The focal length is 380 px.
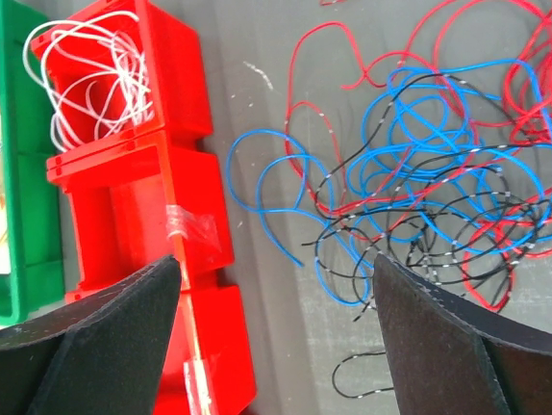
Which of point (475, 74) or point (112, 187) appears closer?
point (475, 74)

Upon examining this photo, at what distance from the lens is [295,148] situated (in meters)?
0.318

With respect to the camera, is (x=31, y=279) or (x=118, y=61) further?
(x=31, y=279)

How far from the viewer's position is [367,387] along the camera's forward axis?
29.3 centimetres

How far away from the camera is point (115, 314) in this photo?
0.091 m

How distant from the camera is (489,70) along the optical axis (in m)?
0.253

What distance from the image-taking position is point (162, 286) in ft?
0.411

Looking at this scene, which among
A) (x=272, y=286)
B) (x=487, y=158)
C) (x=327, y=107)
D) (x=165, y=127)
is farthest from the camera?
(x=272, y=286)

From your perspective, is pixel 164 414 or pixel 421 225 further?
pixel 164 414

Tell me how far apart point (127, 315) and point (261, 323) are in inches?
9.88

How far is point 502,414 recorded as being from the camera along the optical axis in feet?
0.204

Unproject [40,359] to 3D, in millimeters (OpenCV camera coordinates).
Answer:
(-39, 25, 63)

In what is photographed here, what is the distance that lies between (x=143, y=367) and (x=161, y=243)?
285mm

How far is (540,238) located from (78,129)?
16.65 inches

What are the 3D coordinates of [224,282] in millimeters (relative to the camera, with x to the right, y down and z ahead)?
(-48, 70, 351)

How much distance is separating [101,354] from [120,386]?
0.016 meters

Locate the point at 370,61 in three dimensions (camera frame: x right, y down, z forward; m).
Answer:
(0.073, -0.113, 0.289)

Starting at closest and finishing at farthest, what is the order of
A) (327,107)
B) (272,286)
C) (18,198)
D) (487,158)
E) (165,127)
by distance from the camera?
(487,158)
(165,127)
(327,107)
(272,286)
(18,198)

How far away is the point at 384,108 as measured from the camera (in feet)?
0.934

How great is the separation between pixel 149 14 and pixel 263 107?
0.113 meters

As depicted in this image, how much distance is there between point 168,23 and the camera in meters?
0.323

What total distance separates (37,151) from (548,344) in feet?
1.612

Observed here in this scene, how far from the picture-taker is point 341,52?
0.299 meters
